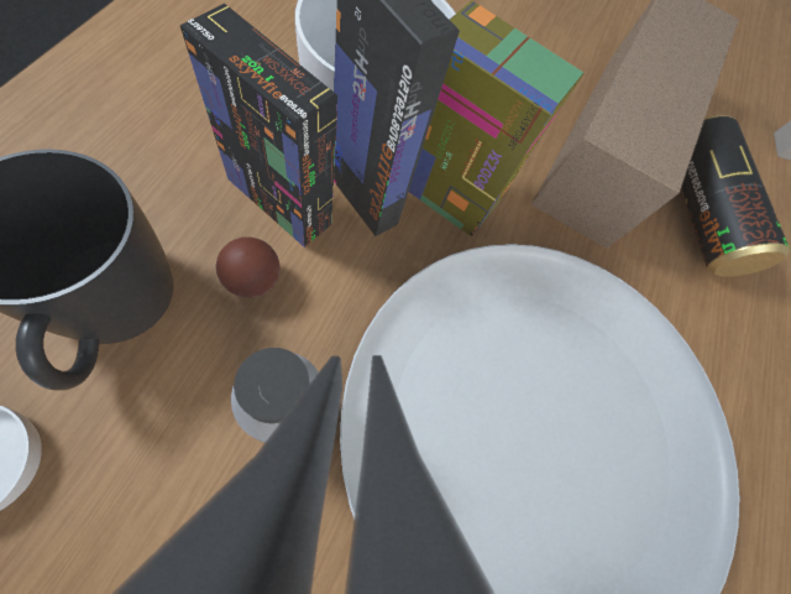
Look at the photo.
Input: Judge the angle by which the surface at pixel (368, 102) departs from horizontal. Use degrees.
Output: 90°
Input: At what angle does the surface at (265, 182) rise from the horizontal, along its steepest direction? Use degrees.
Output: 90°
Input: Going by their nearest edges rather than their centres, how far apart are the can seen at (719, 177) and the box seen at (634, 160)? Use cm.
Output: 0.9 centimeters
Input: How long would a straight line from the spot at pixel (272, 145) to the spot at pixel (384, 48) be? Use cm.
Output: 7.8 centimeters
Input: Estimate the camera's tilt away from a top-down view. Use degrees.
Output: 24°
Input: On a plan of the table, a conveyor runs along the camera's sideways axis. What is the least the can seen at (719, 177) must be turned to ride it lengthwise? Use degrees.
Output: 89°
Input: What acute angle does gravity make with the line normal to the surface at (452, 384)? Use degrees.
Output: 0°
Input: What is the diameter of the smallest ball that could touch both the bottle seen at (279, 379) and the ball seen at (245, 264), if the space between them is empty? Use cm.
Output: 5.4 centimeters
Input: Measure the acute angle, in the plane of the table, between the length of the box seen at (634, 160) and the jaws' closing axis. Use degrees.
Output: 58°
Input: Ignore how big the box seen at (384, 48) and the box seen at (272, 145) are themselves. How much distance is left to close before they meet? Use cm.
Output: 2.3 centimeters
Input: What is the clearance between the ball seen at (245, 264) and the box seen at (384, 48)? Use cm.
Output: 7.4 centimeters
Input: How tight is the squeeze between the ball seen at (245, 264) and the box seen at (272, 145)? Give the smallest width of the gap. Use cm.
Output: 2.3 centimeters
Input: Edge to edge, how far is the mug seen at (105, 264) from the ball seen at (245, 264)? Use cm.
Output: 2.8 centimeters
